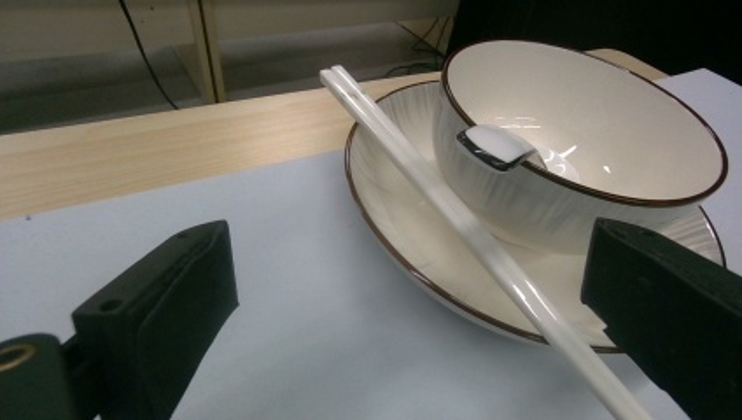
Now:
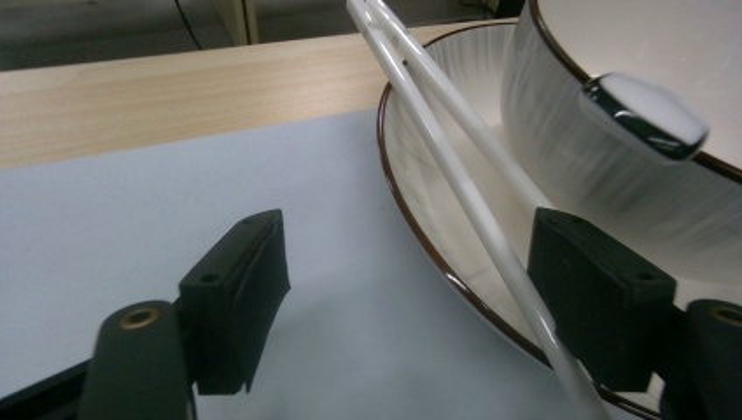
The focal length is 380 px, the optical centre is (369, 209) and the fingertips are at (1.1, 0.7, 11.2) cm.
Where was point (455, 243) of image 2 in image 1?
[410, 248]
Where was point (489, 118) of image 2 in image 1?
[427, 154]
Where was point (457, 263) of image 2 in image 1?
[412, 258]
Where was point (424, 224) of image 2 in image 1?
[385, 232]
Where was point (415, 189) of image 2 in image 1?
[376, 208]
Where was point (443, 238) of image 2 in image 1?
[399, 241]
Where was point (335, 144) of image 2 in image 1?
[305, 180]
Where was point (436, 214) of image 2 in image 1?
[394, 226]
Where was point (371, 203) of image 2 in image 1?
[342, 222]
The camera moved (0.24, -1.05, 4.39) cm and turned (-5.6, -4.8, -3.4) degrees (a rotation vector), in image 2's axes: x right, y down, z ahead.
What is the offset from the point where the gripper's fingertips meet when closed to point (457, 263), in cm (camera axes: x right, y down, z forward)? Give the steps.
Match in image 1: (412, 258)
Lens distortion: small
With the camera's turn undone = (412, 258) rotated by (5.6, 4.8, 3.4) degrees = (442, 224)
Shift in y = 224 − 263 = -39 px
Pixels from centre = 224 − 209 = 15 px
Depth = (focal length × move down − pixels from centre × move ahead) ÷ shift = (380 × (-1.05) − 15 × 4.39) ÷ (-39) = (-399 − 65.85) ÷ (-39) = -464.85 ÷ (-39) = 11.9 cm
Right of the camera = (x − centre x) × depth ÷ focal length = (457 − 369) × 11.9 ÷ 380 = 2.8 cm
Down from the camera = (y − centre y) × depth ÷ focal length = (263 − 209) × 11.9 ÷ 380 = 1.7 cm
From the fingertips = (right, down, depth) − fingertips = (2.8, 1.7, 11.9) − (1.1, 0.7, 11.2) = (1.7, 1.0, 0.7) cm
Between the fingers? maybe
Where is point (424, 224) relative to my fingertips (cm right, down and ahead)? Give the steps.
Match in image 1: (385, 232)
Lens distortion: small
With the camera's turn undone = (385, 232) rotated by (5.6, 4.8, 3.4) degrees = (417, 197)
Shift in y = 197 − 224 = -27 px
Pixels from centre = 197 − 209 = -12 px
Depth = (focal length × move down − pixels from centre × move ahead) ÷ shift = (380 × (-1.05) − (-12) × 4.39) ÷ (-27) = (-399 − (-52.68)) ÷ (-27) = -346.32 ÷ (-27) = 12.8 cm
Right of the camera = (x − centre x) × depth ÷ focal length = (424 − 369) × 12.8 ÷ 380 = 1.9 cm
Down from the camera = (y − centre y) × depth ÷ focal length = (224 − 209) × 12.8 ÷ 380 = 0.5 cm
From the fingertips = (right, down, depth) − fingertips = (1.9, 0.5, 12.8) − (1.1, 0.7, 11.2) = (0.8, -0.2, 1.6) cm
Between the fingers? no
